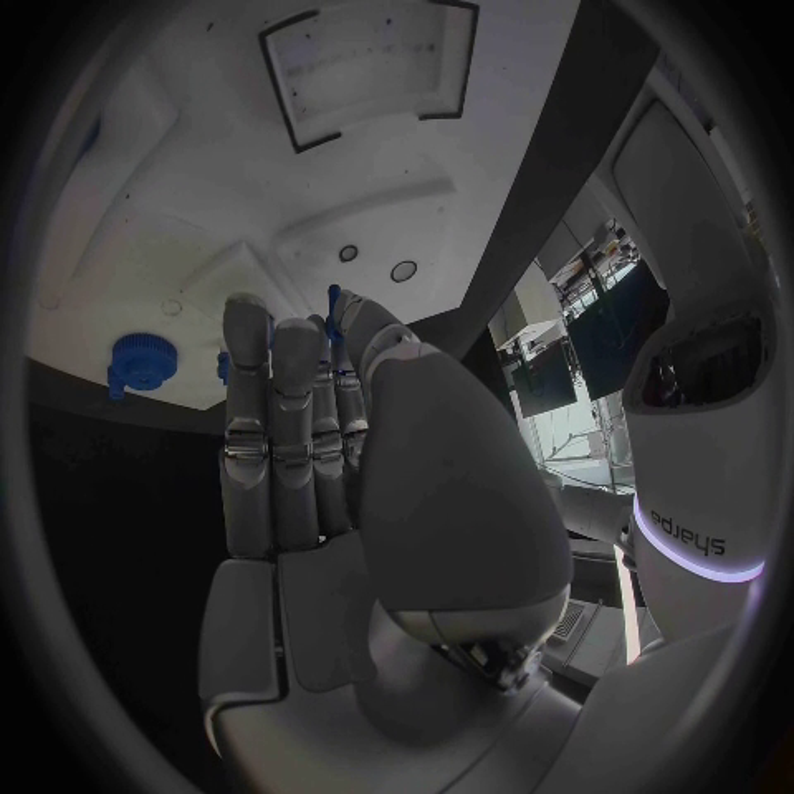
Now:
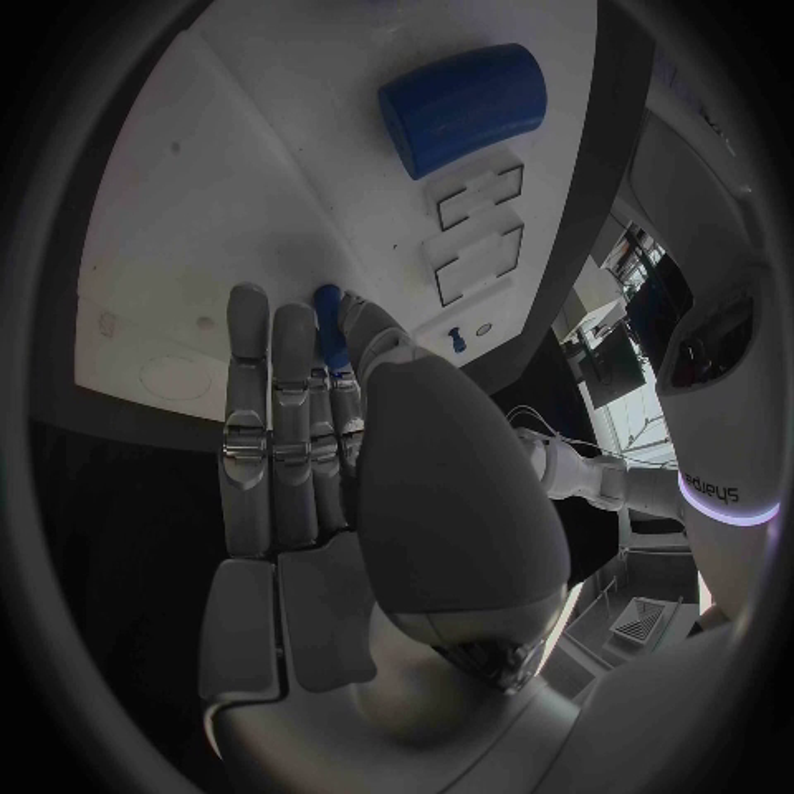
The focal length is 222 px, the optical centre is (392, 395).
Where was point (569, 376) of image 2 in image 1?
[503, 383]
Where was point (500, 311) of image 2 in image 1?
[431, 247]
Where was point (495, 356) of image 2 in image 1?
[423, 332]
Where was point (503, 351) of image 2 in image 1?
[434, 328]
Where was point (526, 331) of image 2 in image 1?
[466, 307]
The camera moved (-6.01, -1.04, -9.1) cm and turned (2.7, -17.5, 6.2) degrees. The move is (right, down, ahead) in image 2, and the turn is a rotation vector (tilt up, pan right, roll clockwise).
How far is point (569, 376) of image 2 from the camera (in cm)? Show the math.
Match in image 1: (503, 383)
Lens distortion: too large to triangulate
Estimated depth ~ 118.9 cm
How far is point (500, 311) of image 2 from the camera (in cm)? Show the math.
Match in image 1: (431, 247)
Lens distortion: too large to triangulate
Estimated depth ~ 23.3 cm
